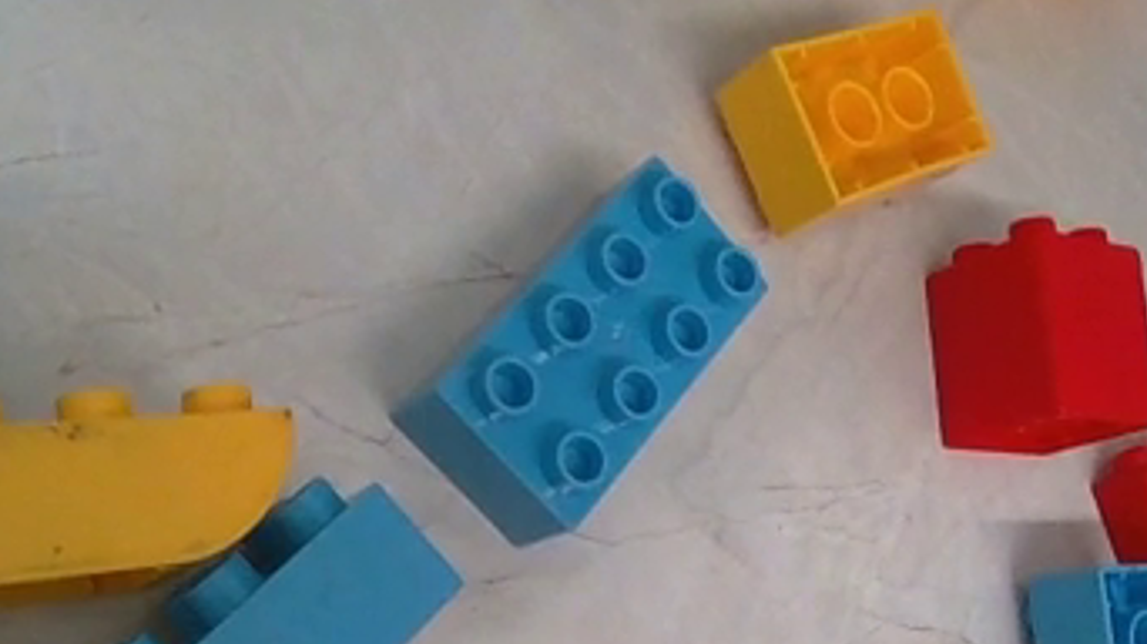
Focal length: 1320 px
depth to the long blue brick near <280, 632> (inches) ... 6.7
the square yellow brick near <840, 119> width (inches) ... 1.3
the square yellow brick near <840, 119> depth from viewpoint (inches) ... 10.3
